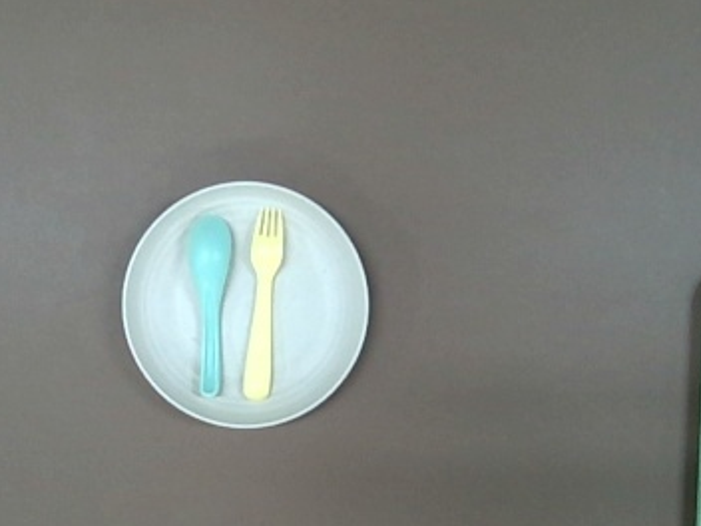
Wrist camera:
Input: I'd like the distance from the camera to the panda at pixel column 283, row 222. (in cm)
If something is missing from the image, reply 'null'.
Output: null
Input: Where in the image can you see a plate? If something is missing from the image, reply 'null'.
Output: column 164, row 307
